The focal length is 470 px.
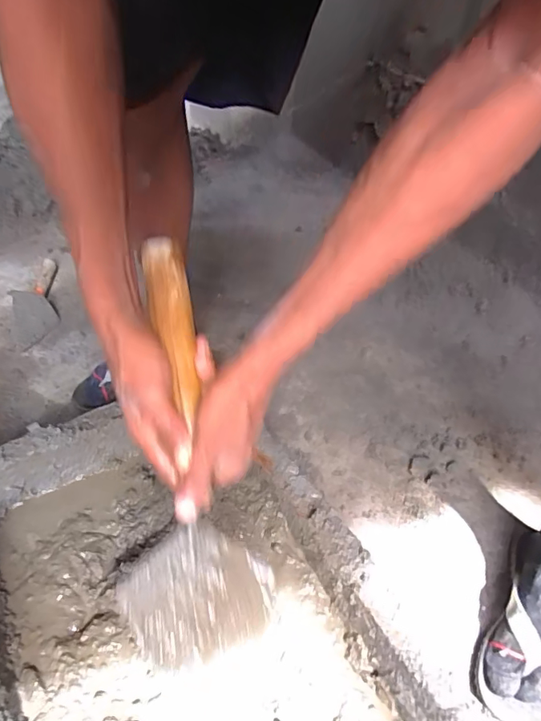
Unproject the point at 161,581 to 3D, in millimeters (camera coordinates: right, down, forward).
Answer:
(-92, 190, 363)

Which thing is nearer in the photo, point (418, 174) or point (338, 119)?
point (418, 174)

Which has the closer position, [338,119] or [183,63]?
[183,63]

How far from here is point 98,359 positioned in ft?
2.960

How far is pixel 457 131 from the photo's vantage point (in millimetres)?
328

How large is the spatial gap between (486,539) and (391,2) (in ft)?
3.725

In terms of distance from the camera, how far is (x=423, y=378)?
2.928 ft

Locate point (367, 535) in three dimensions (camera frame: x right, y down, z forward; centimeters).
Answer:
(13.4, 25.1, 64.9)

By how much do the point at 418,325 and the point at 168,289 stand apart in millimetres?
738

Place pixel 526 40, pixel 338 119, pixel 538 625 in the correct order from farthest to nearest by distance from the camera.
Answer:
1. pixel 338 119
2. pixel 538 625
3. pixel 526 40

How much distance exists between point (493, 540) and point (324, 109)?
1.293 meters

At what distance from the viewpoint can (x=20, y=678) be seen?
41.3 centimetres

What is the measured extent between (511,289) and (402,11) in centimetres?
60.4

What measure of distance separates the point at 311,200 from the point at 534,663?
3.827 feet

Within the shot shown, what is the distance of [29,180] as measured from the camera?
137.0cm

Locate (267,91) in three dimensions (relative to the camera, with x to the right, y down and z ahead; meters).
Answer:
(-0.013, -0.273, 0.612)

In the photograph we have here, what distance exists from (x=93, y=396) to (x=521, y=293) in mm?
872

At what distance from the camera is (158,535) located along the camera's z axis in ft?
1.850

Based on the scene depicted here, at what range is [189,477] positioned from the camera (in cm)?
34.3

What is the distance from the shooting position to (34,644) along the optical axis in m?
0.450

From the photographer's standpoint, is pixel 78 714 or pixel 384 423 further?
pixel 384 423

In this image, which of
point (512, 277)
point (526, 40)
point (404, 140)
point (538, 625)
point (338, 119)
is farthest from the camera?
point (338, 119)

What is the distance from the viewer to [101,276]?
1.182 ft
